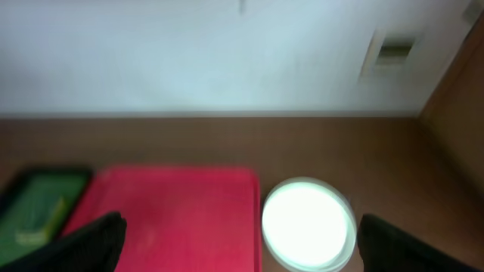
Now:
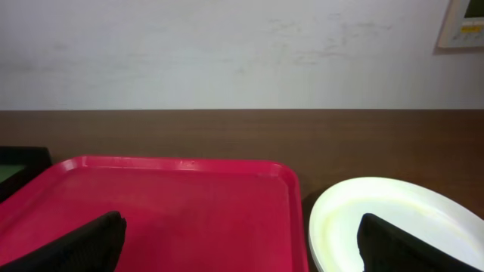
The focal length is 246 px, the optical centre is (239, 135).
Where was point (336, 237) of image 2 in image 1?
[278, 219]
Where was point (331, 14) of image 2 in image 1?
[287, 50]
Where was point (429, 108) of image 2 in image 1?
[356, 110]
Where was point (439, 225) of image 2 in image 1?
[331, 209]
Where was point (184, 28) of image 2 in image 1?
[172, 56]
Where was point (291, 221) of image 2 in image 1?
[255, 211]
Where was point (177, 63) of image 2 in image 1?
[167, 81]
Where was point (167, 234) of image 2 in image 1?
[186, 223]
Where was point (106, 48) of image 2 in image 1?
[105, 69]
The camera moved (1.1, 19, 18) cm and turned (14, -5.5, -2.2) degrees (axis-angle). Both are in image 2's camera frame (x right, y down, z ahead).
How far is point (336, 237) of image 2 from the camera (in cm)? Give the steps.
In image 1: (278, 219)
Lens distortion: small
With the camera's turn undone = (278, 219) rotated by (-14, 5.5, 2.2) degrees = (304, 299)
Shift in y = 299 − 237 = 62 px
Pixels from centre = 299 − 135 = 164 px
Depth = (focal length × move down − pixels from centre × move ahead) ÷ shift = (246 × 19 − 164 × 18) ÷ 62 = (4674 − 2952) ÷ 62 = 1722 ÷ 62 = 27.8 cm
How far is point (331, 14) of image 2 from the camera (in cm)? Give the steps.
In image 1: (287, 50)
Lens distortion: small
With the camera's turn undone = (287, 50) rotated by (-14, 5.5, 2.2) degrees = (311, 114)
Shift in y = 114 − 14 = 100 px
Pixels from centre = 114 − 135 = -21 px
Depth = (focal length × move down − pixels from centre × move ahead) ÷ shift = (246 × 19 − (-21) × 18) ÷ 100 = (4674 − (-378)) ÷ 100 = 5052 ÷ 100 = 50.5 cm
